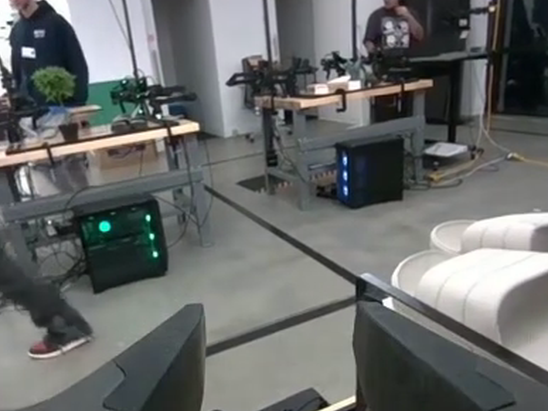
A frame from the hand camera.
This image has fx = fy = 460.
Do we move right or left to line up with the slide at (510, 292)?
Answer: Right, I think.
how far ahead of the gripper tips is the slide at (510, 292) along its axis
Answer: About 16.8 centimetres.
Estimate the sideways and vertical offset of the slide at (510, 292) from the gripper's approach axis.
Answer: It's 16.7 centimetres right and 7.5 centimetres down in the gripper's frame.
